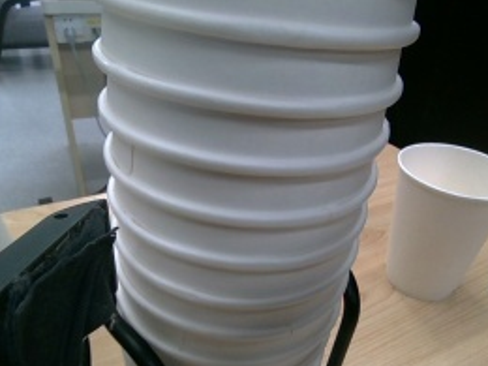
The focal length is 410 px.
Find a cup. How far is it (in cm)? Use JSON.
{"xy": [438, 169], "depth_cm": 34.2}
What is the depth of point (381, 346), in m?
0.297
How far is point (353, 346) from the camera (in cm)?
29.6
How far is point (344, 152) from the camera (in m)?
0.101
